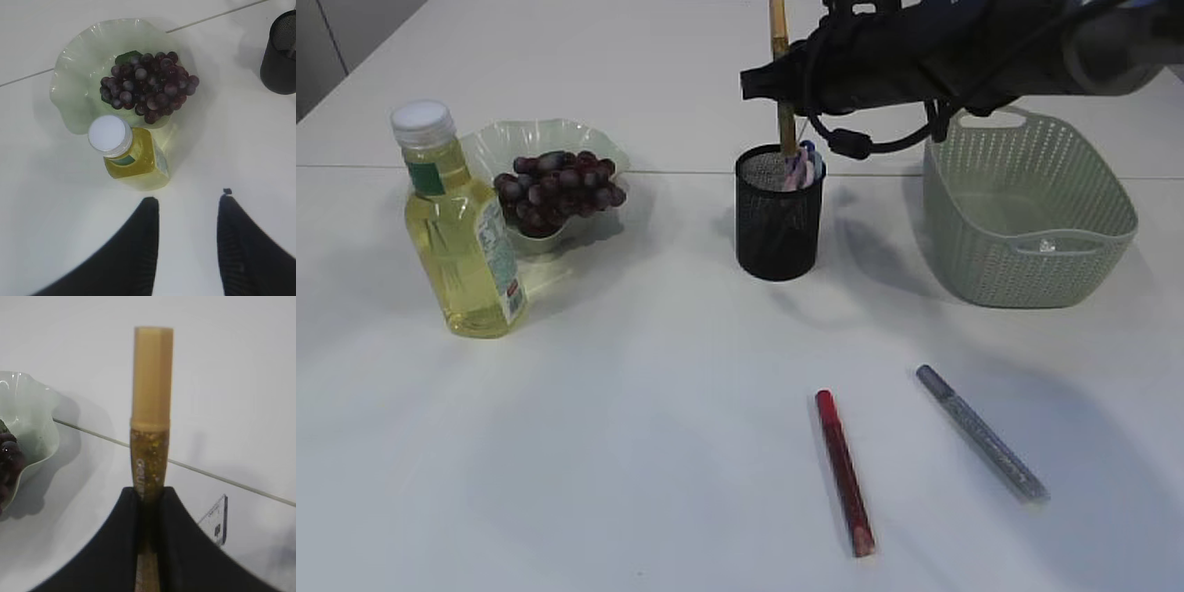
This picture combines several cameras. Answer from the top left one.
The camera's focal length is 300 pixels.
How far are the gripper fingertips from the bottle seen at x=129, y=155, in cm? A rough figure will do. 21 cm
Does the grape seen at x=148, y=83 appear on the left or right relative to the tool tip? left
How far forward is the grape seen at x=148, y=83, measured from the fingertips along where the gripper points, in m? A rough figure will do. 0.36 m
